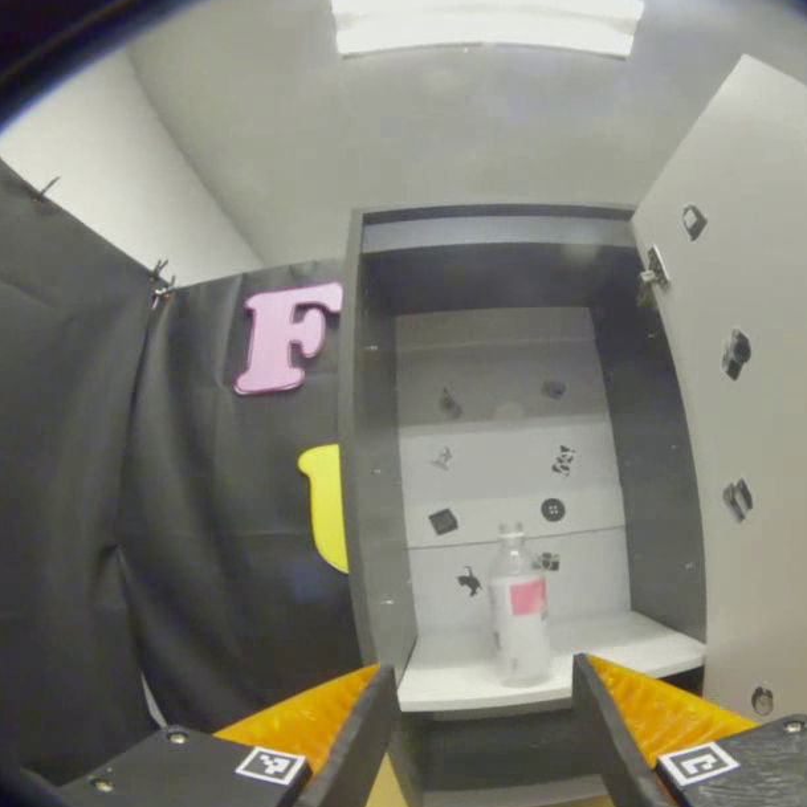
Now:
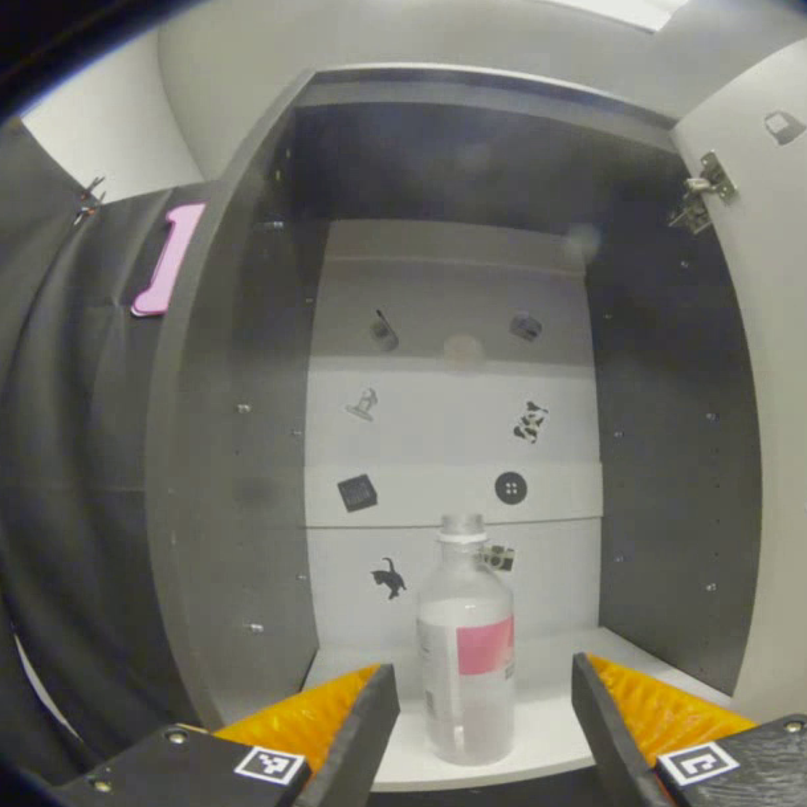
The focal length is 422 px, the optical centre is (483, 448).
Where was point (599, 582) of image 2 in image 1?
[627, 575]
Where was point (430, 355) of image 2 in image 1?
[484, 418]
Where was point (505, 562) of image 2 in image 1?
[553, 564]
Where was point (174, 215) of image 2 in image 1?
[252, 302]
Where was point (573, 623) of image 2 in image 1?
[607, 608]
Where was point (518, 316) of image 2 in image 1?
[547, 380]
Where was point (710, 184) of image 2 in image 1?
[655, 275]
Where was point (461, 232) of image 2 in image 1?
[495, 317]
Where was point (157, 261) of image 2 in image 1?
[248, 345]
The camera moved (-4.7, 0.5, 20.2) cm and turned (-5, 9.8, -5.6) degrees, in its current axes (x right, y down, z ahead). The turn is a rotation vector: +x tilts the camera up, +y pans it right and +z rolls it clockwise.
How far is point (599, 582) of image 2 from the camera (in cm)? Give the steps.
In image 1: (627, 575)
Lens distortion: too large to triangulate
Depth ≈ 53.4 cm
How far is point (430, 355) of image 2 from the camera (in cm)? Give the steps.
In image 1: (484, 418)
Lens distortion: too large to triangulate
Depth ≈ 52.7 cm
